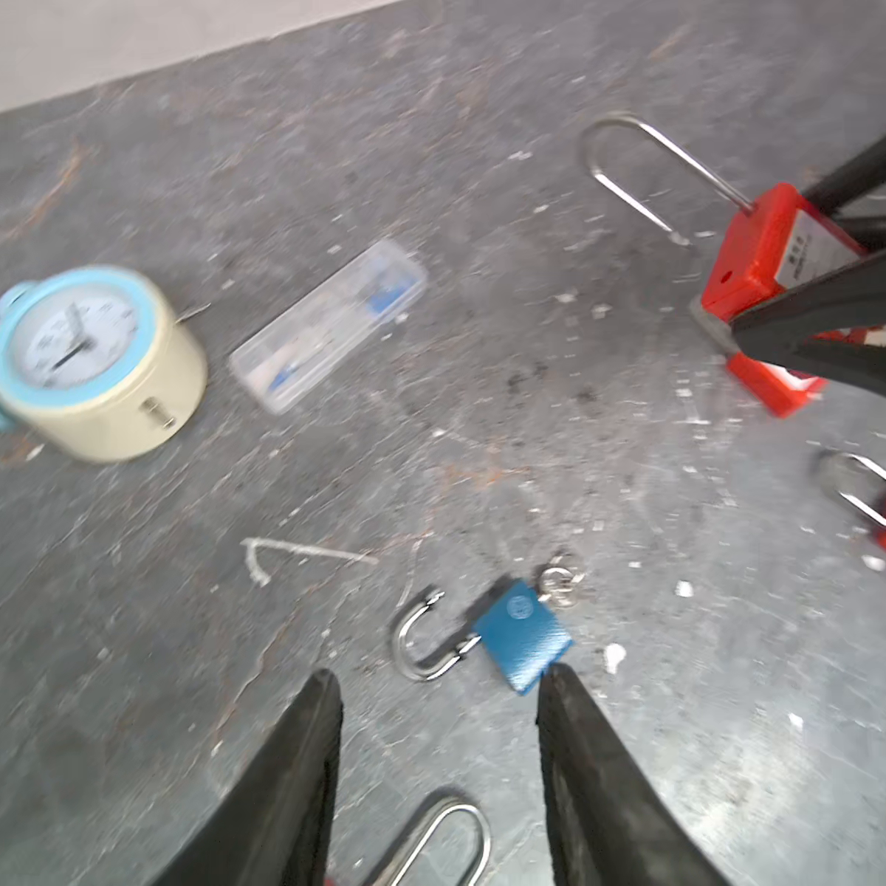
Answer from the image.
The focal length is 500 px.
To get the alarm clock out of the picture by the shortest sideways route, do I slide it right or left?
left
A vertical partition drawn in the image halfway between the alarm clock and the blue padlock splits the picture in two. Which part holds the blue padlock: left or right?
right
Would at least one of these be false in the camera view: 'the blue padlock is left of the gripper', 'the gripper is right of the blue padlock'?
yes
